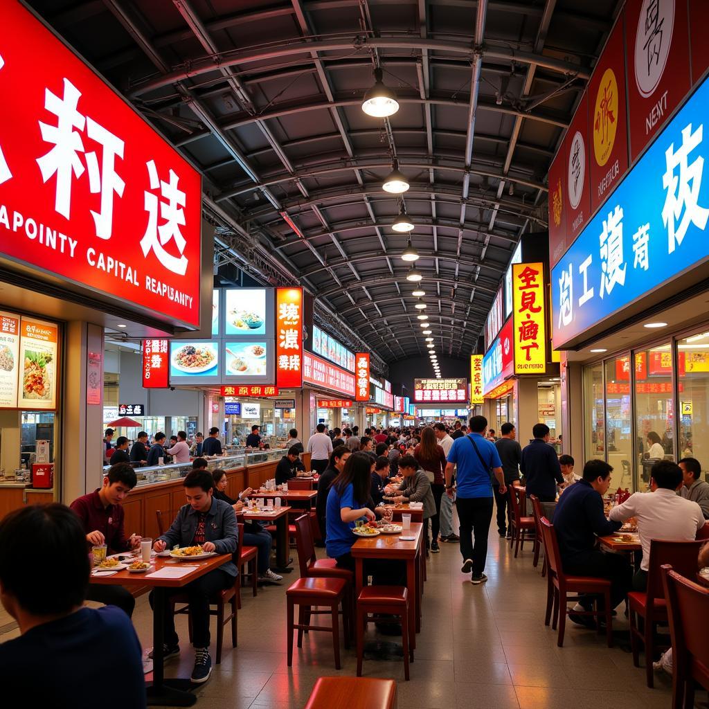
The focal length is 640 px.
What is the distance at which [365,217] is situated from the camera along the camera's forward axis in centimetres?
1681

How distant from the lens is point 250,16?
7816 millimetres

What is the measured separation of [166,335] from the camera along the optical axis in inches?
310

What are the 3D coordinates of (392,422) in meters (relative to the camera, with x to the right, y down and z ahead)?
(3.89, 7.03, 65.88)

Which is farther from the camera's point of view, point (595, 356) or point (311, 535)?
point (595, 356)

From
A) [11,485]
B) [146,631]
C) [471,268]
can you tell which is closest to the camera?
[146,631]

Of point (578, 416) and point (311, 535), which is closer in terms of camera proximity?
point (311, 535)

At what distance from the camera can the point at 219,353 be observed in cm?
1502

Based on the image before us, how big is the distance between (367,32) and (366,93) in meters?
1.20

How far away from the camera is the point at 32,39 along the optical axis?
4.85 m

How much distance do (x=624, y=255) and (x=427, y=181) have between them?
8564 millimetres

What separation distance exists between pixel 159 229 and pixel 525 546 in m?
7.60

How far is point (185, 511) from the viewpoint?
5.52 metres

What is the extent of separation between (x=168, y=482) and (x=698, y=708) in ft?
22.4

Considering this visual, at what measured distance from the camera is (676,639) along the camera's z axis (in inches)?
151

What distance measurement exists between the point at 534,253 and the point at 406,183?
17.7 ft

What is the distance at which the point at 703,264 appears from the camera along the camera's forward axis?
4.26 m

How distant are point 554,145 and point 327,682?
35.6 feet

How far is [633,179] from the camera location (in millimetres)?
5711

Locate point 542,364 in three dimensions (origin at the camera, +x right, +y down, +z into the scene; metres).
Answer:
(3.50, 0.19, 11.91)

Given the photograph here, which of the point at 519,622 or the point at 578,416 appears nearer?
the point at 519,622

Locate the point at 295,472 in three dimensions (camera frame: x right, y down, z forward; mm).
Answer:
(-1064, 2146, 11625)

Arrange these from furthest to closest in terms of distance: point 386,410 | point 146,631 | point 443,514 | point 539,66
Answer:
point 386,410 → point 443,514 → point 539,66 → point 146,631
